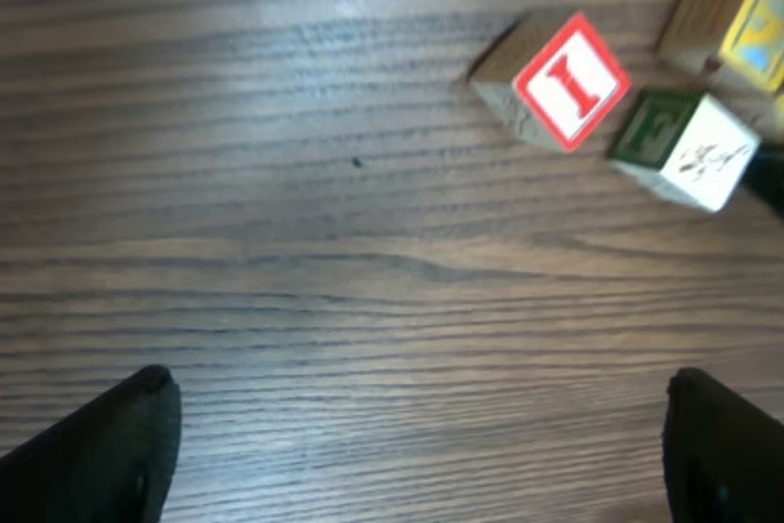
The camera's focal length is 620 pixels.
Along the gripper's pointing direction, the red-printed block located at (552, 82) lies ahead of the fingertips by 10 cm.
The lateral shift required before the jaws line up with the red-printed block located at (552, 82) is 4 cm to the right.
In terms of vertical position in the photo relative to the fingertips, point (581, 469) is further down.
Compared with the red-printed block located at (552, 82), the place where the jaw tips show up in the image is lower.
